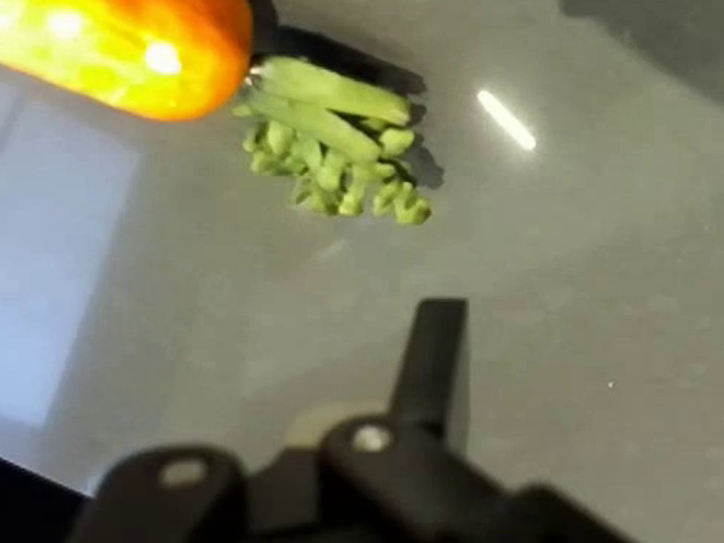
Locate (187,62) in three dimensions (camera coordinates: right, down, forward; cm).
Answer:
(-4.2, -5.1, 27.0)

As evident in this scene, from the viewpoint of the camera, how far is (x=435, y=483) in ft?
0.35

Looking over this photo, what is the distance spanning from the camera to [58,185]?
0.38 meters

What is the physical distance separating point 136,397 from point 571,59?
0.874ft

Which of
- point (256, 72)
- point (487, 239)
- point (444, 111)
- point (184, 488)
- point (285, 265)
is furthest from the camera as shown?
point (285, 265)

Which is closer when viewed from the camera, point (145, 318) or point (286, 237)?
point (286, 237)

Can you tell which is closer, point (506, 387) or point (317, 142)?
point (317, 142)

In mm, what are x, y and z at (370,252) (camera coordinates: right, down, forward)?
(4, -7, 382)

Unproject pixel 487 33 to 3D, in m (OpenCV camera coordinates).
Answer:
(0.035, -0.067, 0.296)

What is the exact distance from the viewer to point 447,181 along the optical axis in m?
0.35

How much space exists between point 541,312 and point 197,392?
159mm

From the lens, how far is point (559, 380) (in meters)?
0.43

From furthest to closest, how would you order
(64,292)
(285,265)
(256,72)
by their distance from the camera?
(64,292), (285,265), (256,72)

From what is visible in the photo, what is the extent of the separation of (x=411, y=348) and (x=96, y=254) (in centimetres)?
28.4

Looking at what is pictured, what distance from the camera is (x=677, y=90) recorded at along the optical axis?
30.1 cm

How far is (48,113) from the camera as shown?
348mm

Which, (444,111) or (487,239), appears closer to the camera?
(444,111)

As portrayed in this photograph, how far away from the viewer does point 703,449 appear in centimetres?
46.5

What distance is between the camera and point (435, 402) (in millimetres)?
128

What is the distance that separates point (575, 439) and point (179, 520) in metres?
0.39

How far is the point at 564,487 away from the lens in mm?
507

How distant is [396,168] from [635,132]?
74 mm

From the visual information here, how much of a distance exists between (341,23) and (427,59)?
2.6cm
